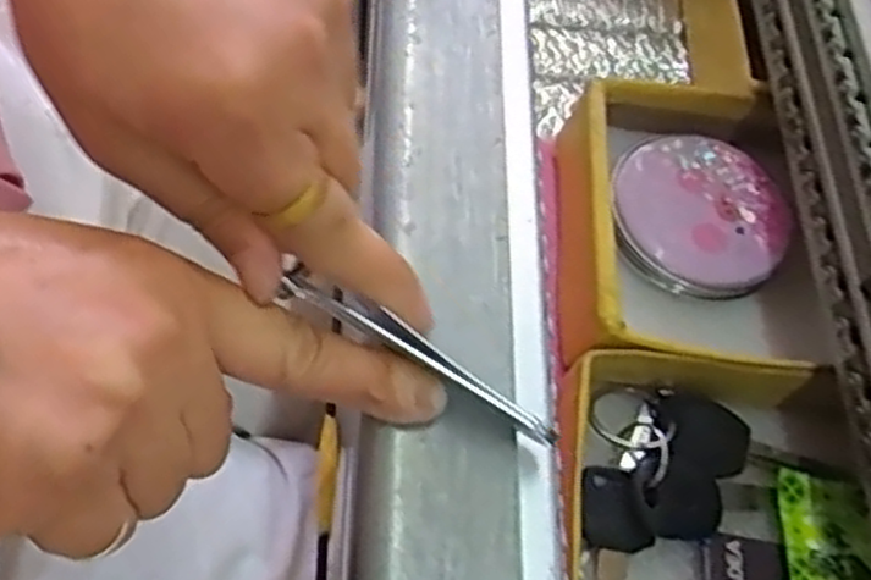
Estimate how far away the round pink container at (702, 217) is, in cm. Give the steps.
Edges: (613, 216), (792, 216)
Physical size across the line of sight ≈ 6.9 cm
Size in the image = 792 − 613 = 179 px
Focal length ≈ 920 px
Distance = focal length × physical size / size in the image = 920 × 6.9 / 179 = 35.5 cm
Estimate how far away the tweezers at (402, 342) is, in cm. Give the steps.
Edges: (281, 277), (557, 434)
Physical size across the line of sight ≈ 7.6 cm
Size in the image = √((557 − 281)² + (434 − 277)²) = 318 px
Distance = focal length × physical size / size in the image = 920 × 7.6 / 318 = 22.0 cm
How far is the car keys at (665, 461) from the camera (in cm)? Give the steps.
Edges: (581, 471), (741, 471)
Physical size across the line of sight ≈ 5.3 cm
Size in the image = 741 − 581 = 160 px
Distance = focal length × physical size / size in the image = 920 × 5.3 / 160 = 30.5 cm
